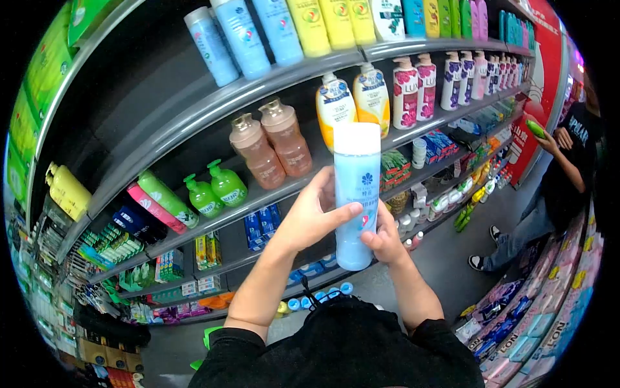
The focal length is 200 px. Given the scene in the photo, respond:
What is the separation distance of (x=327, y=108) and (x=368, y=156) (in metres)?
0.262

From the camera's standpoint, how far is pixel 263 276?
272 millimetres

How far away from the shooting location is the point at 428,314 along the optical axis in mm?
278

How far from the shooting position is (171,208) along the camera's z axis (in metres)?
0.471

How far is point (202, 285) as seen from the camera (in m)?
0.959

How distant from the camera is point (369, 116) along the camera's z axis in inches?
19.37

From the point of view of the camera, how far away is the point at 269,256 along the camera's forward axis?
10.53 inches

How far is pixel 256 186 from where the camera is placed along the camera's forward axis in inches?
24.81

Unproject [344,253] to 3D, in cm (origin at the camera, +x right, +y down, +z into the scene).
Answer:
(5.4, 9.7, 27.8)

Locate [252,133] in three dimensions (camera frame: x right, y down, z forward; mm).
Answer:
(-121, -121, 420)

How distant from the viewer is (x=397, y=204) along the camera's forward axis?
36.80 inches

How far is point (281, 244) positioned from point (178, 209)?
416 mm

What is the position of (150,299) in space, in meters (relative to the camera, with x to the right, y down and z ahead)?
(-1.117, 0.797, 0.902)

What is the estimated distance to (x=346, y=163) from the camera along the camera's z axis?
0.761ft

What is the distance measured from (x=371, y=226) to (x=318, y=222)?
76mm

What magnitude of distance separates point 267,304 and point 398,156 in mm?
737
